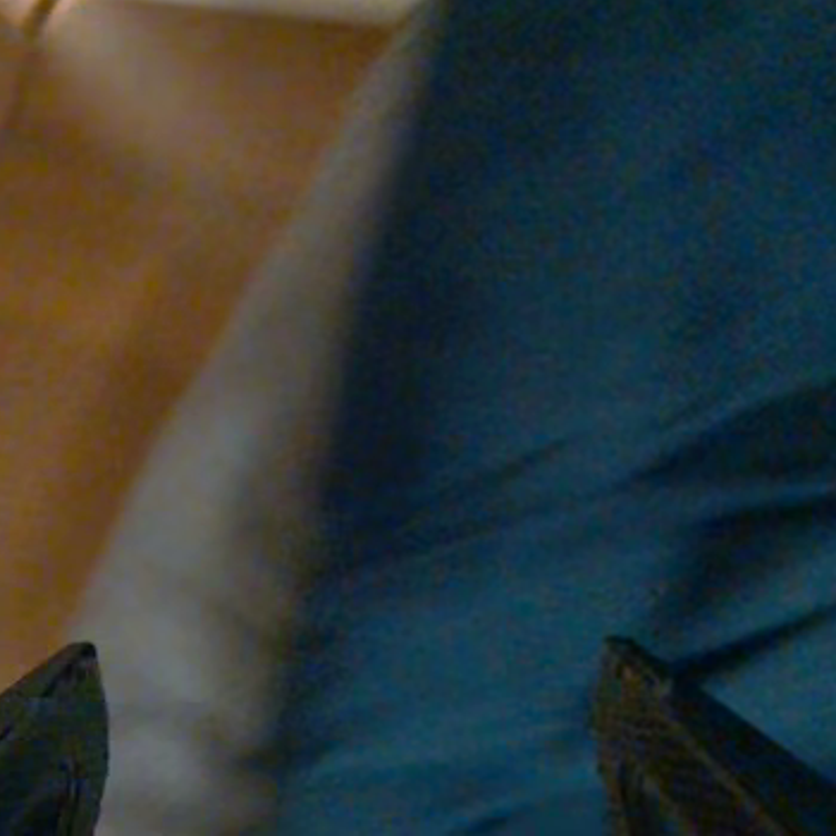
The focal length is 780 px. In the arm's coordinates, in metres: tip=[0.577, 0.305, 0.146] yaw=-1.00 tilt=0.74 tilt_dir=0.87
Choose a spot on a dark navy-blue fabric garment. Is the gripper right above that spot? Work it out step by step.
Dark navy-blue fabric garment: at (727, 426)
Going straight down, the gripper lands at: (446, 647)
Offset right in the image ≈ 0.062 m
Offset up in the image ≈ 0.046 m
Image right, in the arm's axes = (cos(yaw), sin(yaw)) = (cos(-1.00), sin(-1.00)) = (0.540, -0.841)
Image up, in the arm's axes = (-sin(yaw), cos(yaw)) = (0.841, 0.540)
Move = offset right × image right + offset up × image up = 0.062 × (0.540, -0.841) + 0.046 × (0.841, 0.540) = (0.072, -0.027) m
Goal = tip + move = (0.577, 0.305) + (0.072, -0.027) = (0.649, 0.278) m
Distance to move = √(0.072² + (-0.027)²) = 0.077 m
Lined up (within 0.02 m)? 0.077 ≥ 0.02, so no
